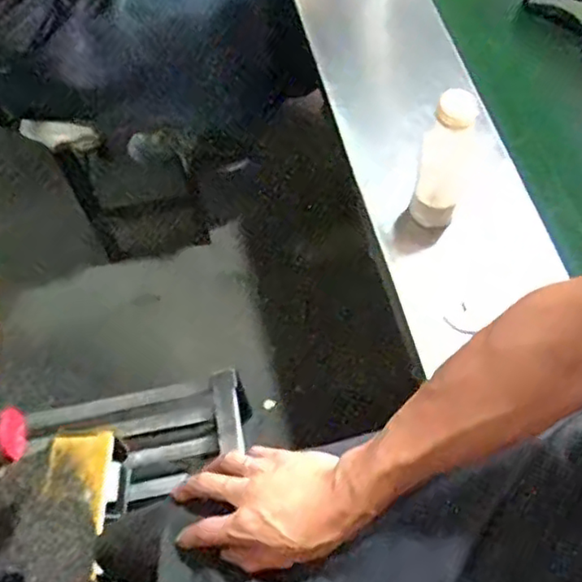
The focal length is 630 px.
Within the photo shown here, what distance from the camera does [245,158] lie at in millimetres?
1336

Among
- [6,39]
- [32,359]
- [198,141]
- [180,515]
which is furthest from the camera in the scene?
[32,359]

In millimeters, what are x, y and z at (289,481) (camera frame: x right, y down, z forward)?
(1, 164, 546)

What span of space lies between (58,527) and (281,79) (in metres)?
0.836

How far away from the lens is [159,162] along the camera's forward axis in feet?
4.599

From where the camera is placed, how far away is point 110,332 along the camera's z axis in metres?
1.632

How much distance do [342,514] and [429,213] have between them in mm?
426

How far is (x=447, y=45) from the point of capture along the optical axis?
93.8 cm

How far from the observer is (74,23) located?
1099 millimetres

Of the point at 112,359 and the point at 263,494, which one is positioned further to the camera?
the point at 112,359

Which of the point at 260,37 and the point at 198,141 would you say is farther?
the point at 198,141

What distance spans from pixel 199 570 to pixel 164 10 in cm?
90.0

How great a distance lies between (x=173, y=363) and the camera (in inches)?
65.71

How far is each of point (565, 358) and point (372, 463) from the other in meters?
0.180

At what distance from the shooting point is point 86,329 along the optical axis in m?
1.614

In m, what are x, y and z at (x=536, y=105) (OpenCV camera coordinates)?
(0.553, -0.417, 1.355)

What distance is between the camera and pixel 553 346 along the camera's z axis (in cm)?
38.8

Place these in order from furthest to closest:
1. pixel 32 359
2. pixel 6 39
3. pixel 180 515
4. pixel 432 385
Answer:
pixel 32 359
pixel 6 39
pixel 180 515
pixel 432 385

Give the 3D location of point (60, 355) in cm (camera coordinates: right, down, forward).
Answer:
(-54.9, 15.7, 160.5)

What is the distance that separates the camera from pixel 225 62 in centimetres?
117.4

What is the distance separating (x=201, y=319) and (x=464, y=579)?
1.194 meters

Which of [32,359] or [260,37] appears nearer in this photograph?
[260,37]

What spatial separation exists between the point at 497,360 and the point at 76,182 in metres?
1.237
